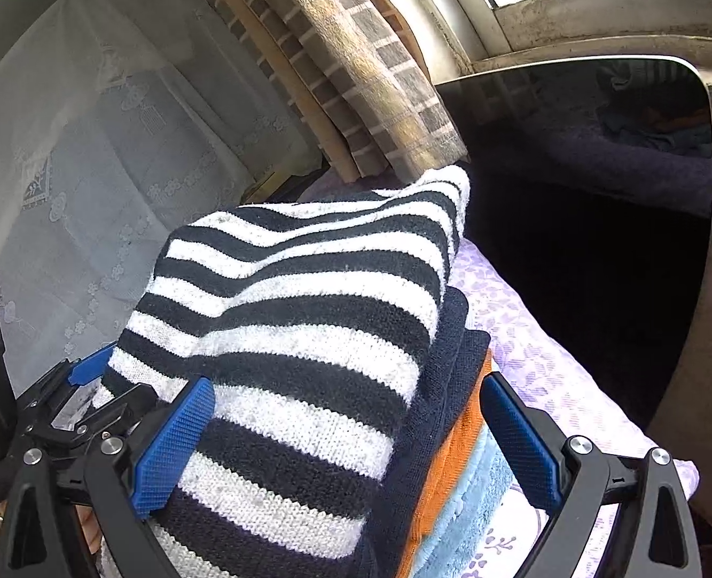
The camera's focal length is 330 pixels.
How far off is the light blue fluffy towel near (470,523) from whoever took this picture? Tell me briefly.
I'd say 15.1 cm.

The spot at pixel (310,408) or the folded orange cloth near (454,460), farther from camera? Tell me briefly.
The folded orange cloth near (454,460), by depth.

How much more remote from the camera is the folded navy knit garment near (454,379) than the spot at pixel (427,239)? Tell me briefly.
It's 3.0 cm farther away.

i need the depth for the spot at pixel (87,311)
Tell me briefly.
The depth is 76.4 cm.

